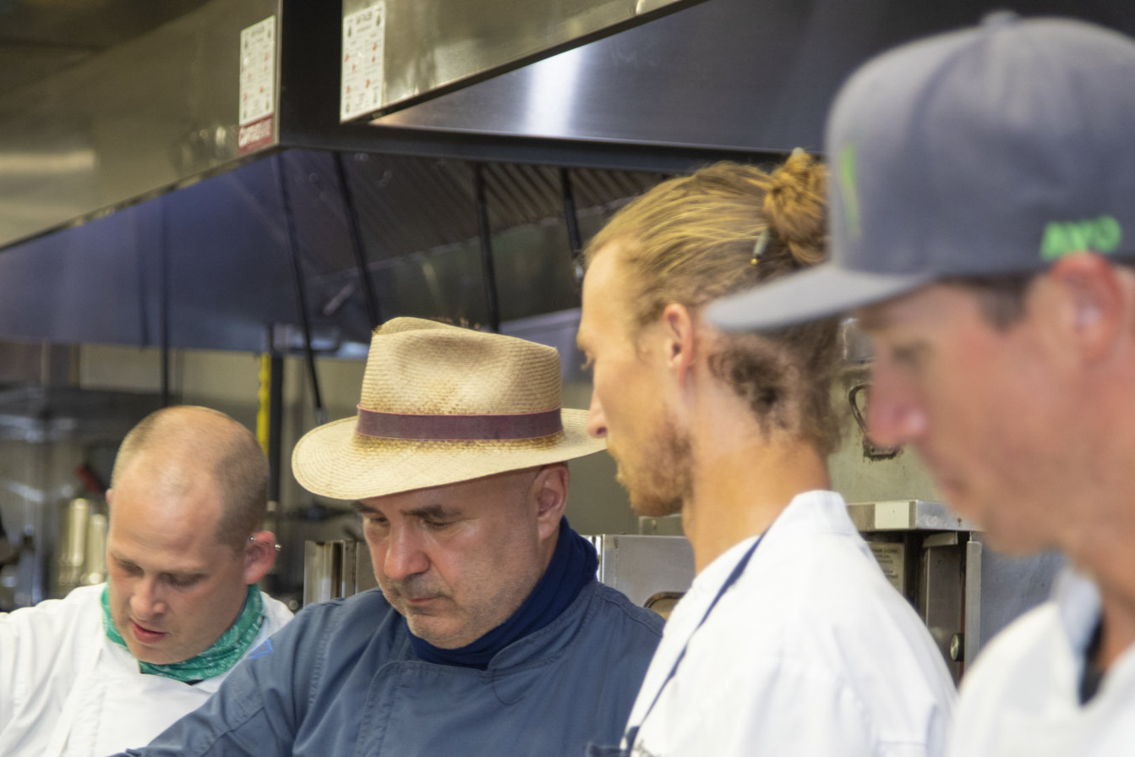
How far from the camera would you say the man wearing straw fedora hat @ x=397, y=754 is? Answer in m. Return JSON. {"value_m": 3.22}
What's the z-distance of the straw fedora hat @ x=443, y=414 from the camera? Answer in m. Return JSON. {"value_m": 3.21}
